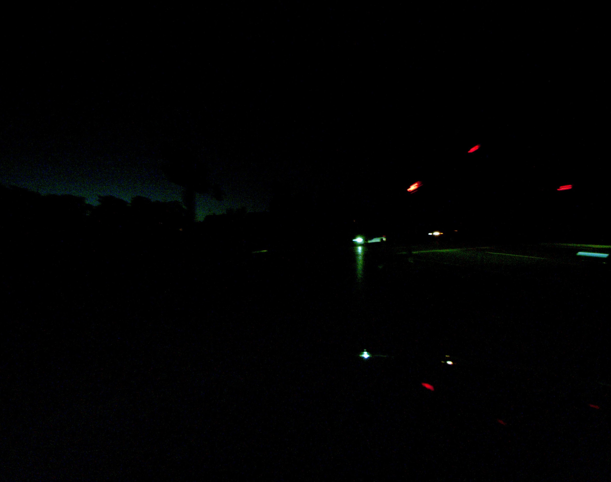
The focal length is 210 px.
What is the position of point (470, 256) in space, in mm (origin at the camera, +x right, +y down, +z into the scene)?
(9317, 722, 12226)

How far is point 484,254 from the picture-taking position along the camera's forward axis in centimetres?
1260

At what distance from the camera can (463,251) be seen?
1436cm

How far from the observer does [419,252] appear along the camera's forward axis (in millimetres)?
15054

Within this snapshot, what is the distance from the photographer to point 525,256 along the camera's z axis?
35.7 ft

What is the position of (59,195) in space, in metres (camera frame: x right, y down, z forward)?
(-46.11, -8.93, 39.99)

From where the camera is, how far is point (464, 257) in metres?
11.9

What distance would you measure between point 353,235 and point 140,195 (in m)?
63.4

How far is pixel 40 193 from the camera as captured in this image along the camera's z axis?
4062 centimetres

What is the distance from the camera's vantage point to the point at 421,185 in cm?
4784

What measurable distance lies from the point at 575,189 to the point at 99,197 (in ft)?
191

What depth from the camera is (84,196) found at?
41254 millimetres

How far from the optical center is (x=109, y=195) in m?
40.4

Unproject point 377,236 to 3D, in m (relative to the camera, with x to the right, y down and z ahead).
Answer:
(8.79, -0.82, 26.82)
